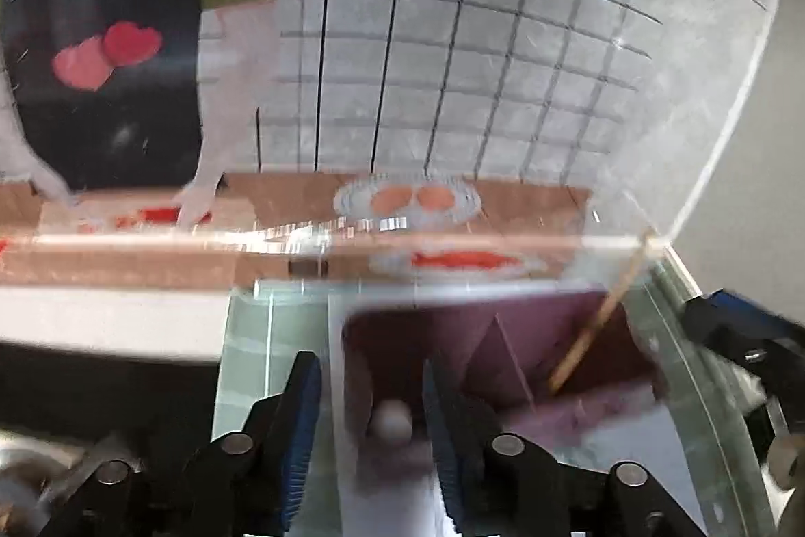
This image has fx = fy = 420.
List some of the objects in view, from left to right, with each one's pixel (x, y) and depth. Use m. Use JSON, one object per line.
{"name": "white round object", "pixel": [353, 201], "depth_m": 0.324}
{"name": "white round object", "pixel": [391, 420], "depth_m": 0.188}
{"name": "white round object", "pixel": [417, 266], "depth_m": 0.361}
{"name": "purple plastic organizer box", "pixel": [503, 354], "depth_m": 0.239}
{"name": "wooden chopstick", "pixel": [582, 344], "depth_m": 0.257}

